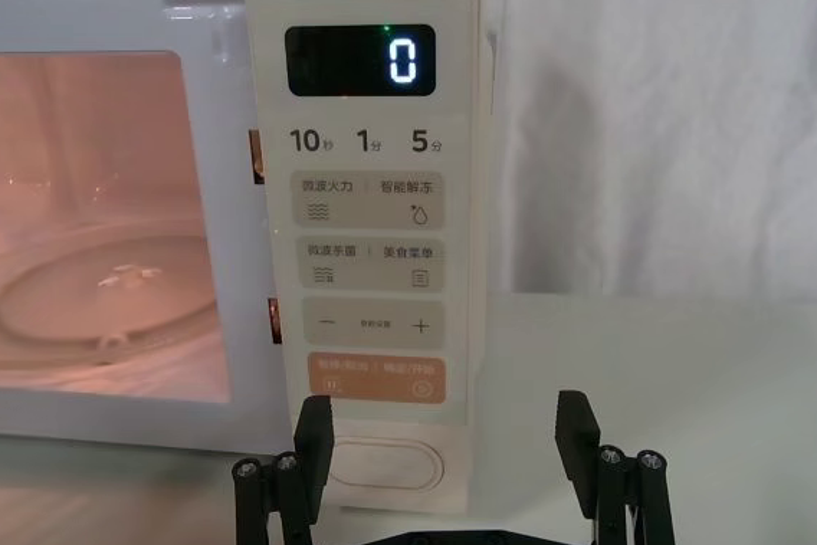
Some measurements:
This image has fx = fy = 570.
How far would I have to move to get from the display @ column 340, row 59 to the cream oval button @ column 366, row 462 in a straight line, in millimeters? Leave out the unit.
177
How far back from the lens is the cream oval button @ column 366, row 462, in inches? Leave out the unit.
10.2
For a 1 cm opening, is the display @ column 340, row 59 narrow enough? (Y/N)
N
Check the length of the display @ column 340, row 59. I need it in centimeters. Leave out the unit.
5.2
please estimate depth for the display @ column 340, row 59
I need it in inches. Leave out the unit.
7.8
